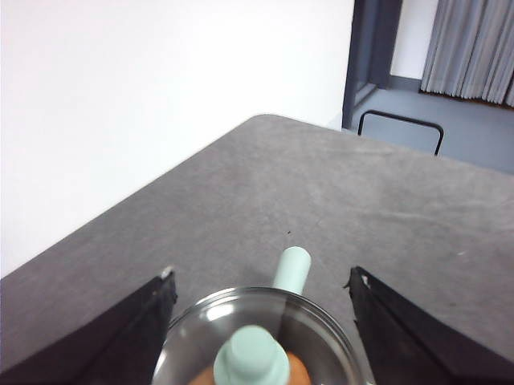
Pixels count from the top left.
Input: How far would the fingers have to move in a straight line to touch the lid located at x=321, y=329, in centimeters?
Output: 17.8
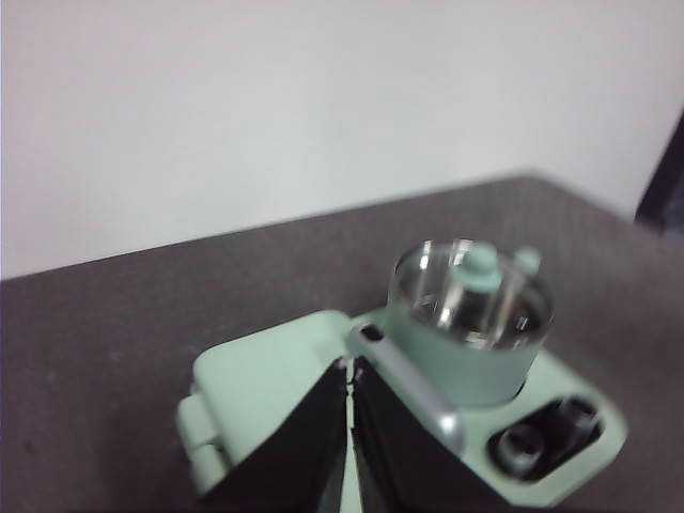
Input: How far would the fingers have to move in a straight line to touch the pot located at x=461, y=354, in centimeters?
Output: 31.5
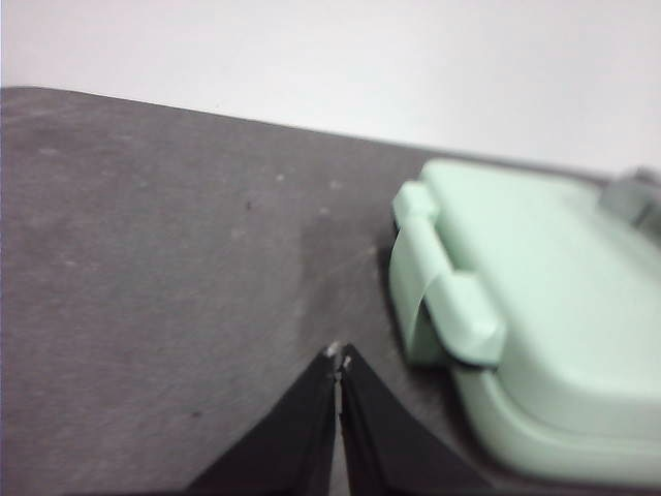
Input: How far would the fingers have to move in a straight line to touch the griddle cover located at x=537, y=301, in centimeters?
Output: 15.4
